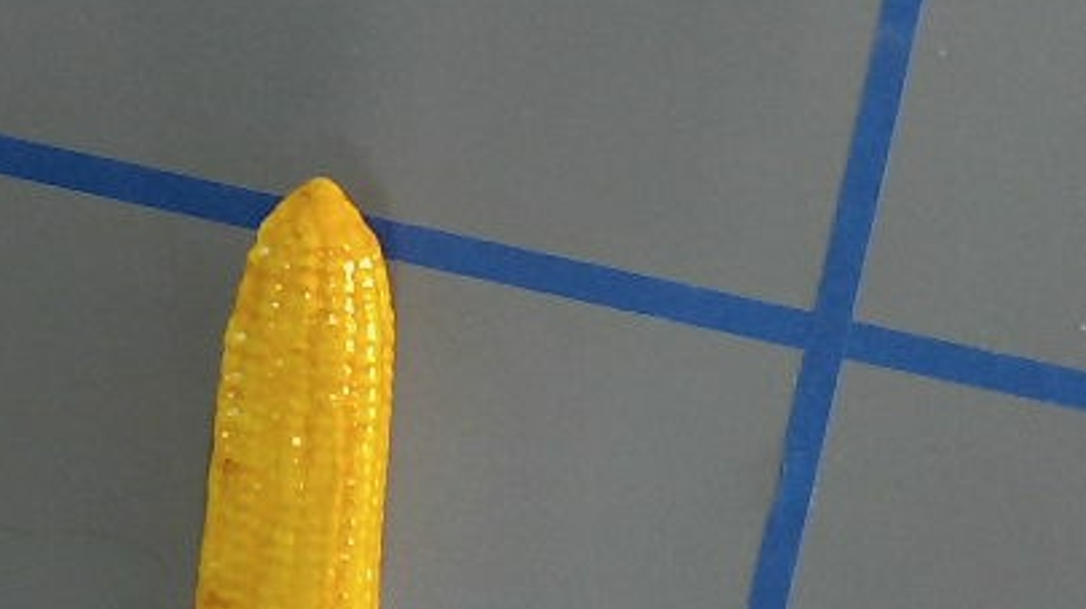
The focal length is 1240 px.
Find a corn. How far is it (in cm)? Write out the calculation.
Position in the image: (288, 575)
Endpoints: (211, 469), (385, 479)
Size in the image = √((385 − 211)² + (479 − 469)²) = 174 px
True size ≈ 4.0 cm
Distance = focal length × true size ÷ size in the image = 1240 × 4.0 ÷ 174 = 28.5 cm
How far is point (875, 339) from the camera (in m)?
0.318
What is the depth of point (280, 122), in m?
0.315
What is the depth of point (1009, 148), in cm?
31.8
